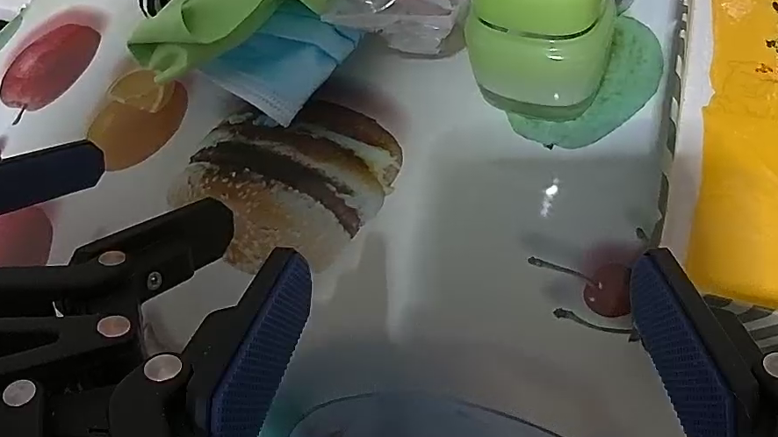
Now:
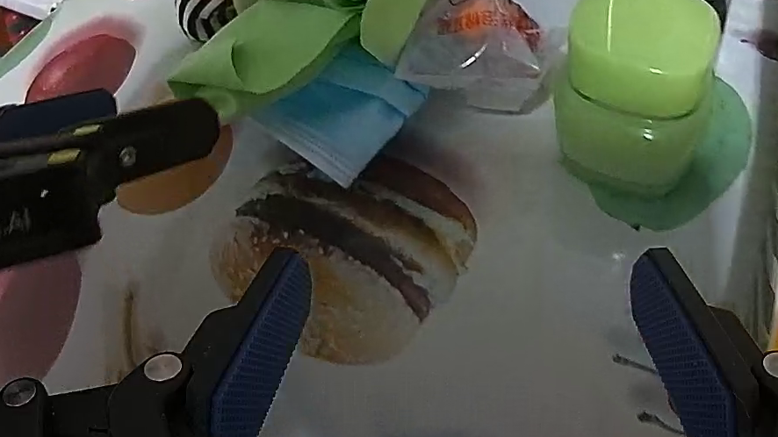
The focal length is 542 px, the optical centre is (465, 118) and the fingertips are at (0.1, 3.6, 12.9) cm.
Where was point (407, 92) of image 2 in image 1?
[338, 39]
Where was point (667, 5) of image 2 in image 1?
out of view
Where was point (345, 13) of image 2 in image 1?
out of view
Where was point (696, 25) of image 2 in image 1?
out of view
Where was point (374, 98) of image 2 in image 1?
[308, 45]
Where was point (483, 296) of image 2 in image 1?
[407, 210]
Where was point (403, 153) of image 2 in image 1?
[337, 97]
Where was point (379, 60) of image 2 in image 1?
[309, 8]
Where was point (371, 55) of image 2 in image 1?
[302, 4]
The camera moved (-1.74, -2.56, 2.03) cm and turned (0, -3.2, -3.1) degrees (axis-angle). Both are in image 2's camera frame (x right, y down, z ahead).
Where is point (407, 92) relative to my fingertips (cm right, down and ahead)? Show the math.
Match in image 1: (338, 39)
Lens distortion: small
Corrected for the turn = (338, 39) rotated by (0, 3.2, 3.1) degrees = (374, 34)
Parallax in y = 34 - 92 = -58 px
Pixels from centre = 34 - 118 = -84 px
Depth = (focal length * move down - pixels from centre * move ahead) / parallax = (542 * (-2.56) - (-84) * 2.03) / (-58) = (-1387.52 - (-170.52)) / (-58) = -1217 / (-58) = 21.0 cm
Right of the camera = (x - centre x) * depth / focal length = (407 - 465) * 21.0 / 542 = -2.2 cm
Down from the camera = (y - centre y) * depth / focal length = (92 - 118) * 21.0 / 542 = -1.0 cm
Offset = (right, down, depth) - fingertips = (-2.2, -1.0, 21.0) - (0.1, 3.6, 12.9) = (-2.3, -4.6, 8.1) cm
Is that point where the fingertips would close? no
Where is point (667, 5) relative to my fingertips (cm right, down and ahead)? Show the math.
Match in image 1: out of view, so can't triangulate
Depth by eye ~ 16.5 cm
Right of the camera ~ 6.6 cm
Down from the camera ~ -3.7 cm
Offset = (right, down, depth) - fingertips = (6.6, -3.7, 16.5) - (0.1, 3.6, 12.9) = (6.5, -7.3, 3.6) cm
Is that point where the fingertips would close? no
